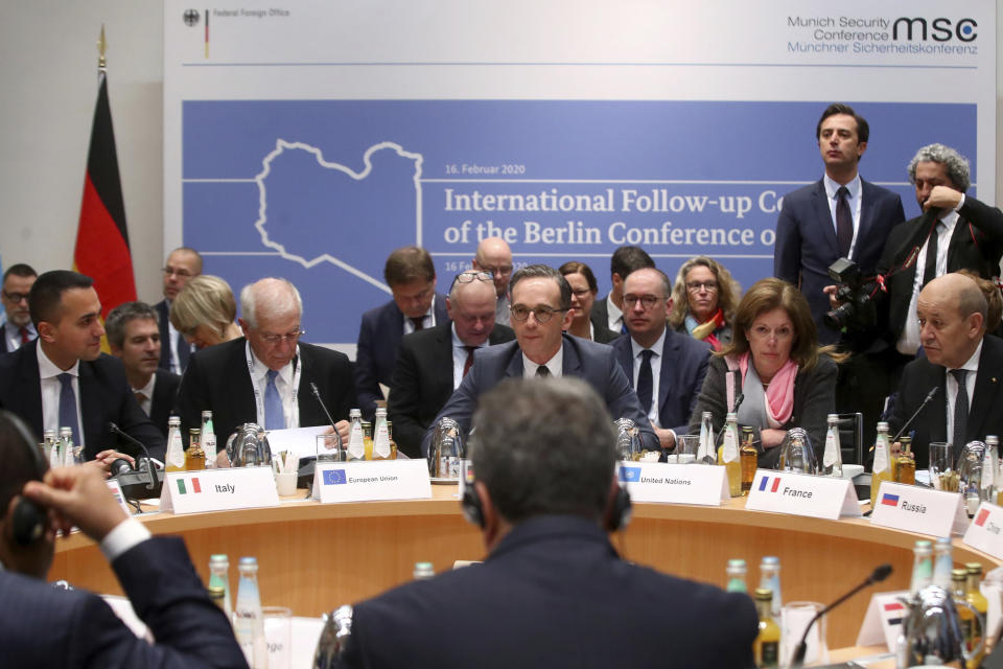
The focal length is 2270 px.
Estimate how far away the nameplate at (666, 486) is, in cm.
648.0
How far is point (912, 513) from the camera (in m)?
5.668
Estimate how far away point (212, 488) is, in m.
6.324
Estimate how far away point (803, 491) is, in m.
6.102
